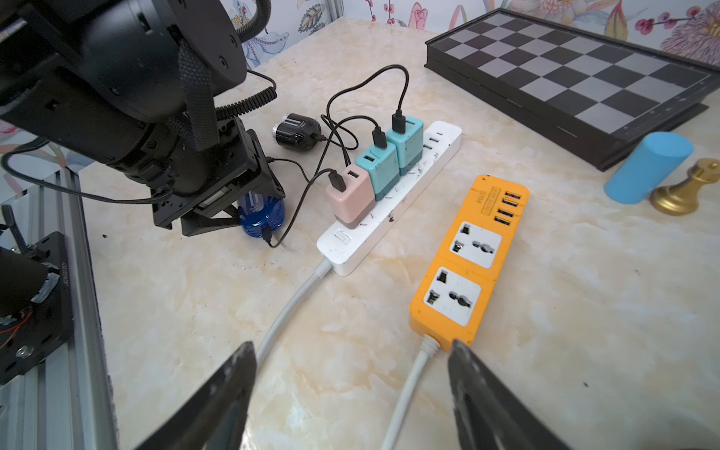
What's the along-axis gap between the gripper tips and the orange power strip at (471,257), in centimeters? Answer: approx. 11.5 centimeters
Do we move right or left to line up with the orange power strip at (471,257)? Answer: right
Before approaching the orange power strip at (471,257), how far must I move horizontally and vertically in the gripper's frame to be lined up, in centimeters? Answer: right by 10.1 centimeters, down by 3.7 centimeters
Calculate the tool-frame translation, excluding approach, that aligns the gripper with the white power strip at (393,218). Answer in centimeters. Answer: right by 4.3 centimeters, down by 3.6 centimeters
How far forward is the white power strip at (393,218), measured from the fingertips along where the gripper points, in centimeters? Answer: approx. 18.3 centimeters
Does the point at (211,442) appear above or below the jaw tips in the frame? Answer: below
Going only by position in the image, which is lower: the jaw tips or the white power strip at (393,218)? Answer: the jaw tips
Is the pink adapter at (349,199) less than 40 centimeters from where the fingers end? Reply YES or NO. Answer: YES
